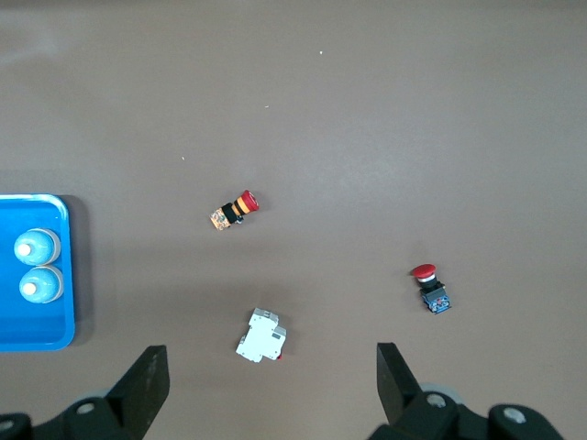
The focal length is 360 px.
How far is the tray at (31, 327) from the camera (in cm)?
60.2
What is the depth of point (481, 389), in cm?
62.5
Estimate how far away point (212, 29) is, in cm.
59.1
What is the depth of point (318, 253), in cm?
61.2
